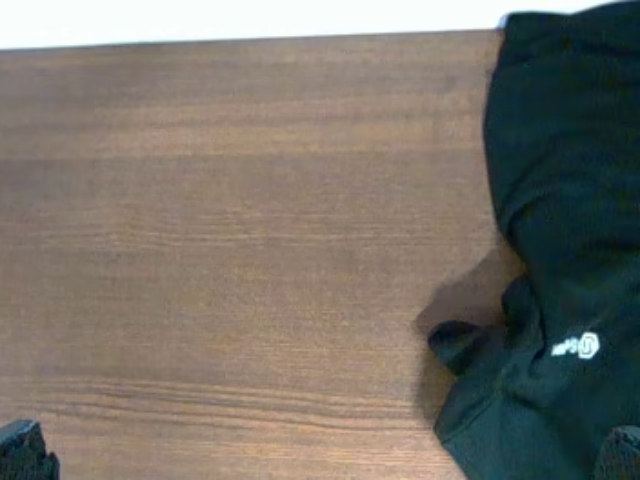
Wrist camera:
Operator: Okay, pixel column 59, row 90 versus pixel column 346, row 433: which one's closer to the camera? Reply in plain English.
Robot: Between pixel column 59, row 90 and pixel column 346, row 433, the lens is nearest to pixel column 346, row 433.
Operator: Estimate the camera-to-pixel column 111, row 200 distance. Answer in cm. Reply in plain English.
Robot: Pixel column 111, row 200 appears at a camera distance of 61.7 cm.
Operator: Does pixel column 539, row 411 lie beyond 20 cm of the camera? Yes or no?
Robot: Yes.
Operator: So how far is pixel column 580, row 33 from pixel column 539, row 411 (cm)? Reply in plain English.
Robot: The vector from pixel column 580, row 33 to pixel column 539, row 411 has a length of 39.2 cm.
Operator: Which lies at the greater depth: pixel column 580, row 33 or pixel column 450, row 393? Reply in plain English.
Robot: Between pixel column 580, row 33 and pixel column 450, row 393, the object deeper in the scene is pixel column 580, row 33.
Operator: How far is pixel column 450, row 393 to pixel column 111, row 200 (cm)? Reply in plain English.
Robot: The distance from pixel column 450, row 393 to pixel column 111, row 200 is 38.8 cm.
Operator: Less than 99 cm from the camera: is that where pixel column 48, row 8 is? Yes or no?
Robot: Yes.
